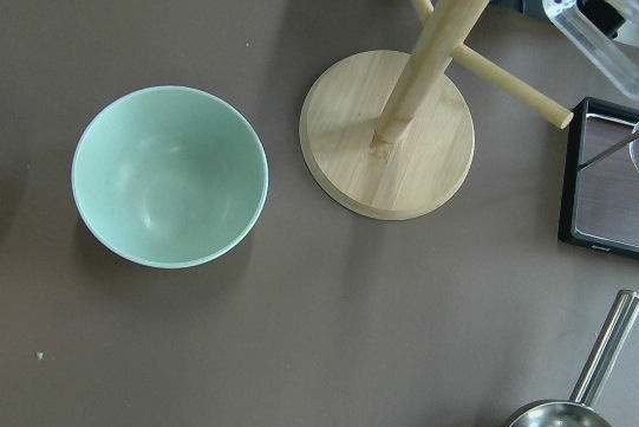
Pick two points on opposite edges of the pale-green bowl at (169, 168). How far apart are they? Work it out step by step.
True size ≈ 13.3 cm
Edge pixels: (72, 176), (267, 176)
Size in pixels = 267 - 72 = 195 px
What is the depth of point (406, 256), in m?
0.451
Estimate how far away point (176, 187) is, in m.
0.431
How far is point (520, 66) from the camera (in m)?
0.498
